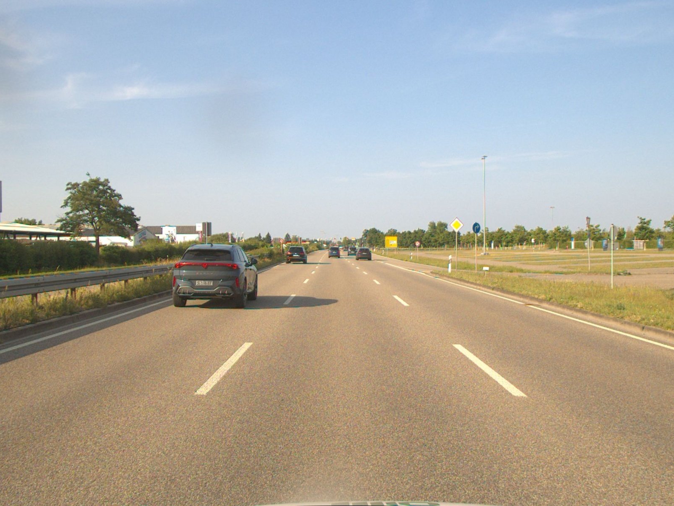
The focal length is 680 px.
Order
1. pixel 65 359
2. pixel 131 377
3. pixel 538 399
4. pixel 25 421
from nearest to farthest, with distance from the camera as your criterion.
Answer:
pixel 25 421
pixel 538 399
pixel 131 377
pixel 65 359

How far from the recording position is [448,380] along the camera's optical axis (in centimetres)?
790

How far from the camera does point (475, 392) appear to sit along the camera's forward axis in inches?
290

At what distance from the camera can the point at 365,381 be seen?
787 cm

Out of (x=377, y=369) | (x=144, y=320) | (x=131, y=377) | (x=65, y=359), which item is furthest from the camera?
(x=144, y=320)

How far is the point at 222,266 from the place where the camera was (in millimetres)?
15991

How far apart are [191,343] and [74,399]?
13.3 ft

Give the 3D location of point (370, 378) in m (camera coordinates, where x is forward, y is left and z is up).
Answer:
(8.00, -0.39, -1.41)

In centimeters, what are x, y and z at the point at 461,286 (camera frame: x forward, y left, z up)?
(2827, -520, -132)

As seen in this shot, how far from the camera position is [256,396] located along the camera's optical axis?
276 inches

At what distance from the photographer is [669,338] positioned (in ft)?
39.9

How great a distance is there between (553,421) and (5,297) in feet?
31.0

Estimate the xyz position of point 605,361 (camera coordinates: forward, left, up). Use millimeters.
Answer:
(9402, -3732, -1432)

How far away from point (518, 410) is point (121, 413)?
370 centimetres

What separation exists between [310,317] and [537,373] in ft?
24.0

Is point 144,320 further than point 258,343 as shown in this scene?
Yes

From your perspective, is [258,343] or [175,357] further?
[258,343]

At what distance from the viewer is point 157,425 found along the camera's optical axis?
580 centimetres

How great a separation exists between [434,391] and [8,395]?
4437 mm

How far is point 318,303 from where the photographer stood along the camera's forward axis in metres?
18.8

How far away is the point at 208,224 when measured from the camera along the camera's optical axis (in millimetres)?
45999

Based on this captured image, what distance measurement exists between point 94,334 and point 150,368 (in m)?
3.71

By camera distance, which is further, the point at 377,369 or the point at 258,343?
the point at 258,343
